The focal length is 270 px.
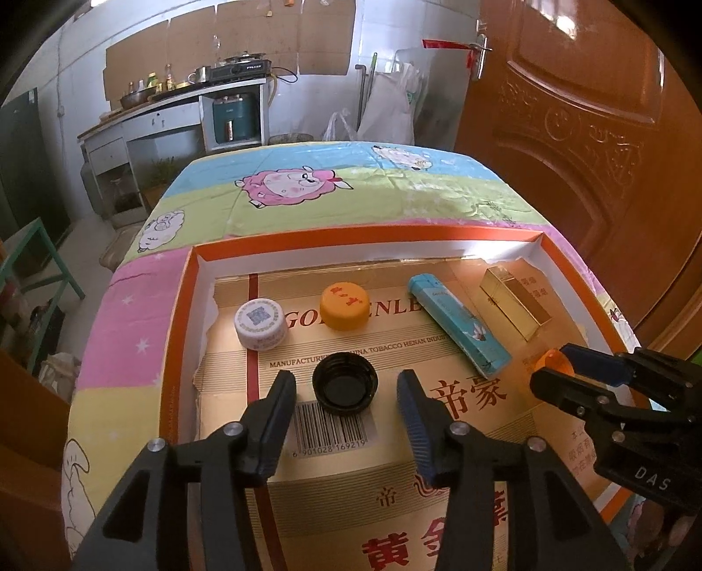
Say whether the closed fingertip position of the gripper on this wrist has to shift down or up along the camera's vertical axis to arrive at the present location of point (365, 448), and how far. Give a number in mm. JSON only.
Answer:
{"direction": "down", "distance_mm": 29}

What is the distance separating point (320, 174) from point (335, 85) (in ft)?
5.44

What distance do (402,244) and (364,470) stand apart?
14.8 cm

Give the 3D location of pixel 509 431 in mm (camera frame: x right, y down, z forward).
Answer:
(87, 67, 116)

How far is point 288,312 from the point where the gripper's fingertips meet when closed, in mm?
56

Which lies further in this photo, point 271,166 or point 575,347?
point 271,166

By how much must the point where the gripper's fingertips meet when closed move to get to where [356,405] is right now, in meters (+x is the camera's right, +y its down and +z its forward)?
(0.004, 0.010, -0.014)

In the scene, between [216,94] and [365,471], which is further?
[216,94]

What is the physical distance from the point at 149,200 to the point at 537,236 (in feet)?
6.08

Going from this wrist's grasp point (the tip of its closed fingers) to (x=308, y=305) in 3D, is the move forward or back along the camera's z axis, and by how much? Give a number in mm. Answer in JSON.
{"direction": "forward", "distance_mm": 34}

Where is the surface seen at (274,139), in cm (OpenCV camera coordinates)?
(-47.0, -106.7, 143.3)

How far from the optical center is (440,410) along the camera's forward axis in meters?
0.09

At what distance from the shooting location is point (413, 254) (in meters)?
0.20

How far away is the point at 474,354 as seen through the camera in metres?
0.14

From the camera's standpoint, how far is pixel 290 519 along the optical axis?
0.09m

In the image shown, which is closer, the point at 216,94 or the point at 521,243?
the point at 521,243

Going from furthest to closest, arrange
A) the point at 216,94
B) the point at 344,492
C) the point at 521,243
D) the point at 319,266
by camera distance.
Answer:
1. the point at 216,94
2. the point at 521,243
3. the point at 319,266
4. the point at 344,492

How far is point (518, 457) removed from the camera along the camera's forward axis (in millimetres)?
63

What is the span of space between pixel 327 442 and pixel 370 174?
303 millimetres

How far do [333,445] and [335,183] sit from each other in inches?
10.62

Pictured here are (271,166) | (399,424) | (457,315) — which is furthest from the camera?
(271,166)

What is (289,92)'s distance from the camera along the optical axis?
128.9 cm

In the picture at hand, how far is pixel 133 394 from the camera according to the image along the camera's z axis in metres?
0.12

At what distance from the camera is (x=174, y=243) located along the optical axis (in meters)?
0.20

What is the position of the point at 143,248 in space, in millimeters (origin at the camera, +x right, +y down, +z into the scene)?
(-194, -55, 197)

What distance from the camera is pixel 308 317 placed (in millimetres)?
159

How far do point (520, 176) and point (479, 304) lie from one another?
0.65 m
